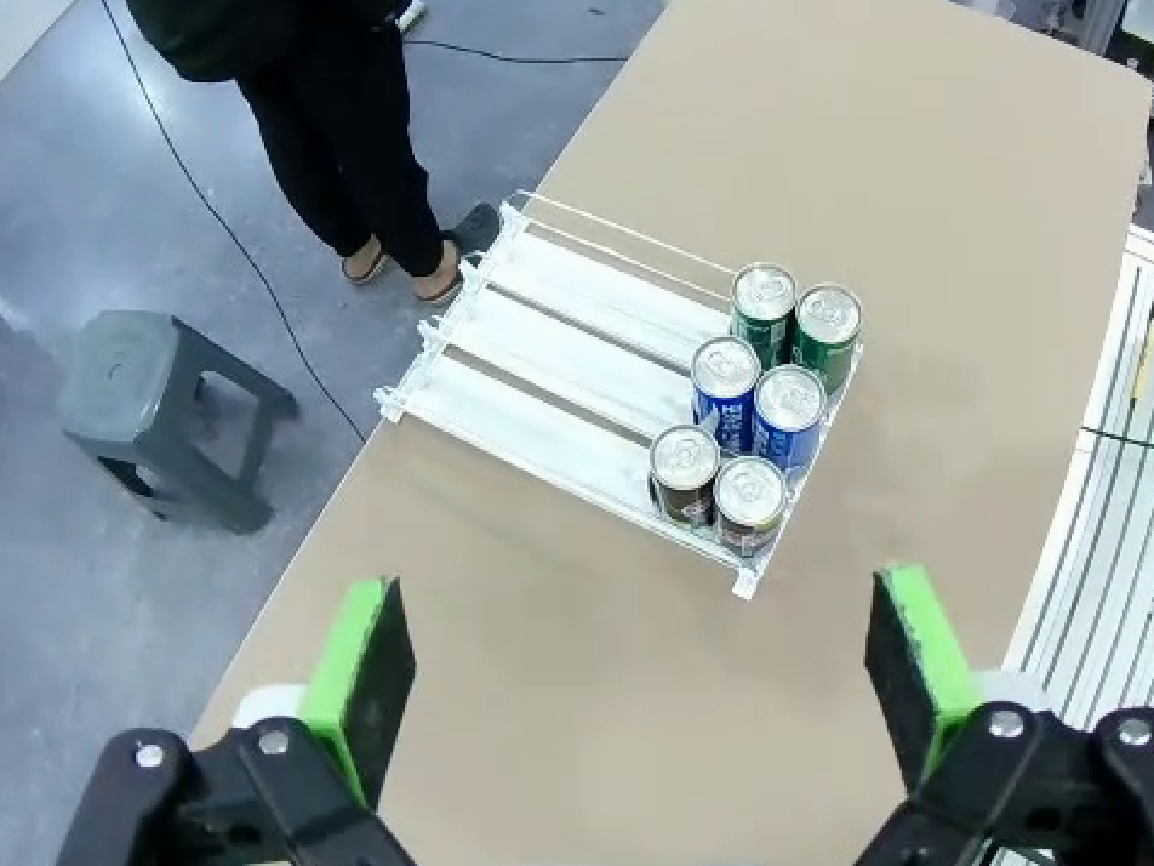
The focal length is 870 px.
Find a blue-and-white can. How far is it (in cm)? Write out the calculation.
Position in the image: (791, 394)
Edges: (758, 415), (823, 425)
Size in pixels = √((823 − 758)² + (425 − 415)²) = 66 px
Real size ≈ 4.8 cm
Depth = focal length × real size ÷ size in pixels = 870 × 4.8 ÷ 66 = 63.3 cm
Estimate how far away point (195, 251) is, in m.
2.049
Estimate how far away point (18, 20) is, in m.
2.726
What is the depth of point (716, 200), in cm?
88.3
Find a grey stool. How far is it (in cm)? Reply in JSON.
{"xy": [134, 382], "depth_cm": 138.3}
